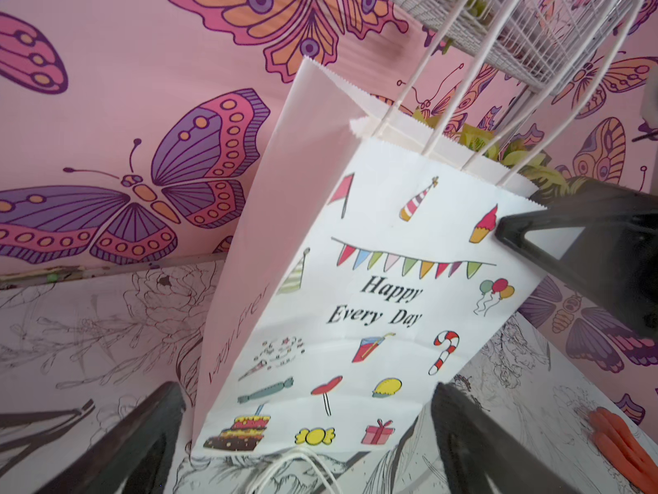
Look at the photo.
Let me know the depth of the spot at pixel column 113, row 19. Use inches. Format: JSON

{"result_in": 7.6}

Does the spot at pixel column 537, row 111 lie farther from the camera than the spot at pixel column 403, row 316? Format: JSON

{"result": true}

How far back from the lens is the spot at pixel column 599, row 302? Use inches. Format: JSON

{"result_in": 7.3}

